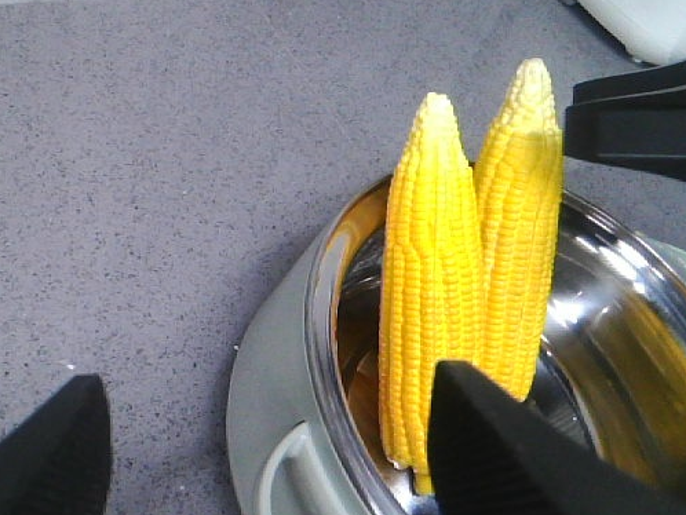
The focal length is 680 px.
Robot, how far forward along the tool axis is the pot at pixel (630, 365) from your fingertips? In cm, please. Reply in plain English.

Along where the gripper points, the separation between its tips and the pot at pixel (630, 365) is 23.0 centimeters.

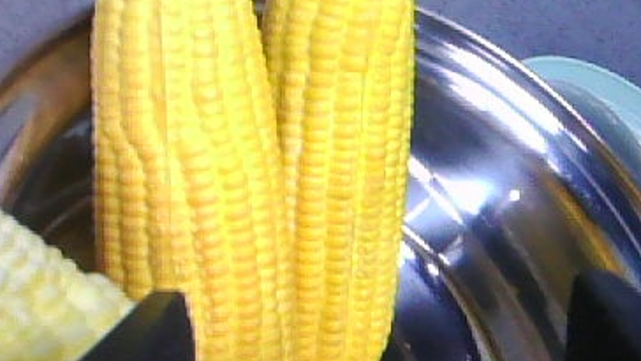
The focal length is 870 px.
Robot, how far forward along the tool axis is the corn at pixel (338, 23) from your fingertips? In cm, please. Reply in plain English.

Along where the gripper points, the separation between its tips and the corn at pixel (338, 23) is 13.8 centimeters.

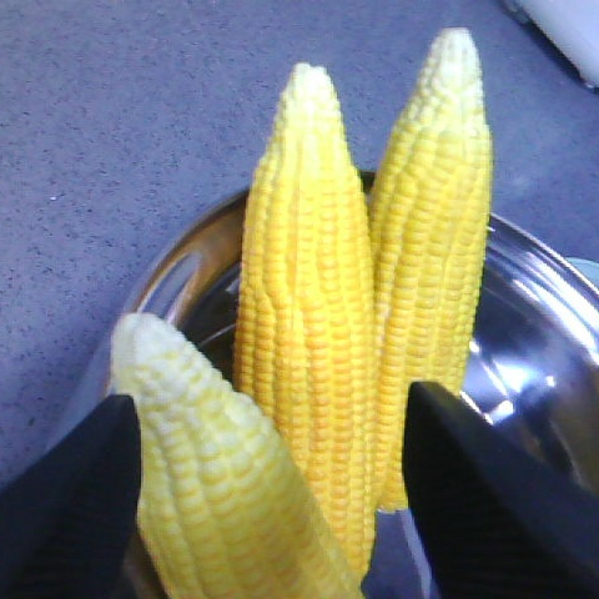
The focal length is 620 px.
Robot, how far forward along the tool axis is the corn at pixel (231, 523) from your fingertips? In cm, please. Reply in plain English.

Along where the gripper points, the separation between its tips and the corn at pixel (231, 523) is 1.5 centimeters.

